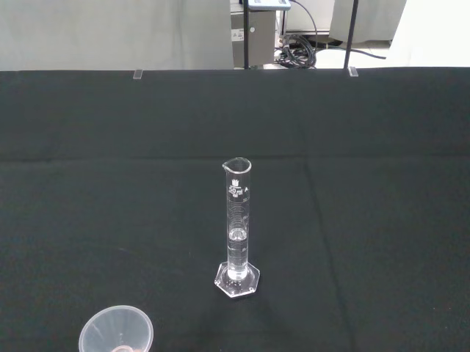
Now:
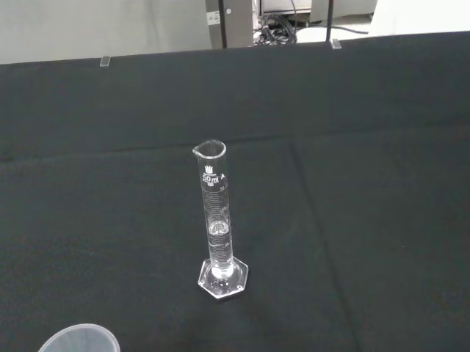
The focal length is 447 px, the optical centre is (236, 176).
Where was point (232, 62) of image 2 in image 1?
[255, 83]
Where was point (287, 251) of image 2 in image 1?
[296, 261]
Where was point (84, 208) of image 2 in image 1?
[115, 208]
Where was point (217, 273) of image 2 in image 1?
[232, 275]
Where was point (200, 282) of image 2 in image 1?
[216, 282]
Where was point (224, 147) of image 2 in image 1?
[249, 164]
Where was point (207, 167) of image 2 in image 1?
[234, 180]
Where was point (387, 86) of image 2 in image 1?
[398, 116]
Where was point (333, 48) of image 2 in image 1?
[351, 75]
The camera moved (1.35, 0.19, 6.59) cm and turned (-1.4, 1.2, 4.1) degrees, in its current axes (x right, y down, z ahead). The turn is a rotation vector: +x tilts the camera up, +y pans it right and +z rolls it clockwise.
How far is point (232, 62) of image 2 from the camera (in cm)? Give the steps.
Match in image 1: (255, 83)
Lens distortion: small
With the camera's turn undone = (255, 83) rotated by (1.4, -1.2, -4.1) degrees = (239, 71)
Shift in y = 71 - 62 = 9 px, too small to triangulate
Depth by eye ≈ 94.0 cm
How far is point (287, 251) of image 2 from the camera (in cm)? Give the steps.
Match in image 1: (296, 261)
Lens distortion: small
With the camera's turn undone = (296, 261) rotated by (1.4, -1.2, -4.1) degrees = (292, 245)
Shift in y = 245 - 251 = -6 px, too small to triangulate
Depth by eye ≈ 56.4 cm
